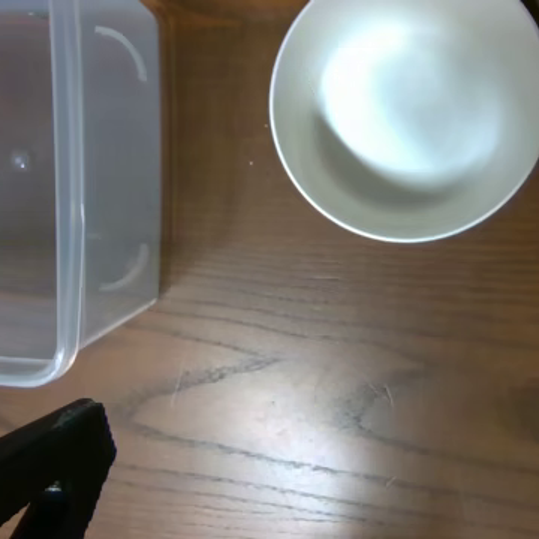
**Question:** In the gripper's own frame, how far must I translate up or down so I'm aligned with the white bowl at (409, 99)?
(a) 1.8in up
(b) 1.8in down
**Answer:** (a)

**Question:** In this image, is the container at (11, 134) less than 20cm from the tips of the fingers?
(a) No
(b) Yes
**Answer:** (a)

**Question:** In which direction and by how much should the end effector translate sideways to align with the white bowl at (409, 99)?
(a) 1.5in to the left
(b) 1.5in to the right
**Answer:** (b)

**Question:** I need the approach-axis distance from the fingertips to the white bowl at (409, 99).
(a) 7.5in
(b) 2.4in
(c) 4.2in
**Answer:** (a)

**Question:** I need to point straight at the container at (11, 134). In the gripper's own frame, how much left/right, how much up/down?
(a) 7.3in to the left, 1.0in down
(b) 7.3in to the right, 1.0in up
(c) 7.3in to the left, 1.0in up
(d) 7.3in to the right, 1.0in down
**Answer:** (c)

